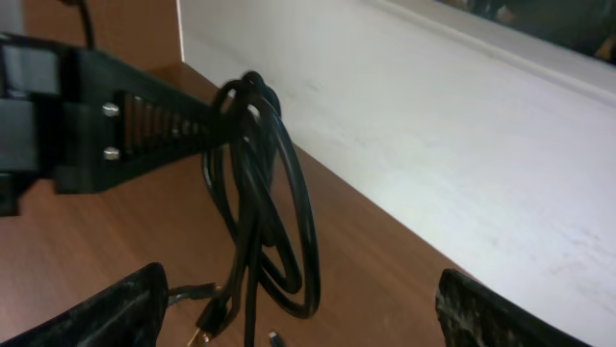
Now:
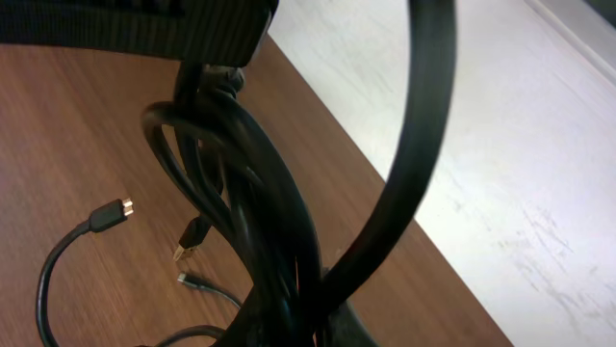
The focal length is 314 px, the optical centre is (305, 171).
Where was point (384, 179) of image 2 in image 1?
[412, 231]
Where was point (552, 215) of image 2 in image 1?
[591, 229]
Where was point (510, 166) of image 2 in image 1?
[527, 190]
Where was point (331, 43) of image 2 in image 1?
[327, 122]
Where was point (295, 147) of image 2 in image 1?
[318, 223]
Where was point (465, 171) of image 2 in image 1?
[486, 205]
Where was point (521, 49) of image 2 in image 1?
[492, 87]
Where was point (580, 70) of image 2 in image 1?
[552, 92]
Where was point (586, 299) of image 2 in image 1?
out of view
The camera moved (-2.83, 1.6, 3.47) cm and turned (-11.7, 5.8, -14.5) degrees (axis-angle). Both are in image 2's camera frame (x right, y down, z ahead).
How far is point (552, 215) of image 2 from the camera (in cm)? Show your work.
Match in image 1: (591, 229)
Lens distortion: small
Without the rotation = (591, 229) rotated by (11.7, -5.8, 14.5) degrees = (516, 221)
Shift in x = 516 - 552 = -36 px
Pixels from centre = 516 - 305 = 211 px
Depth = (focal length * move right - pixels from centre * move ahead) / shift = (314 * (-2.83) - 211 * 3.47) / (-36) = (-888.62 - 732.17) / (-36) = -1620.79 / (-36) = 45.0 cm
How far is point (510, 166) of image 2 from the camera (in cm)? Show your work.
Match in image 1: (527, 190)
Lens distortion: small
Without the rotation = (527, 190) rotated by (11.7, -5.8, 14.5) degrees = (478, 175)
Shift in x = 478 - 510 = -32 px
Pixels from centre = 478 - 305 = 173 px
Depth = (focal length * move right - pixels from centre * move ahead) / shift = (314 * (-2.83) - 173 * 3.47) / (-32) = (-888.62 - 600.31) / (-32) = -1488.93 / (-32) = 46.5 cm
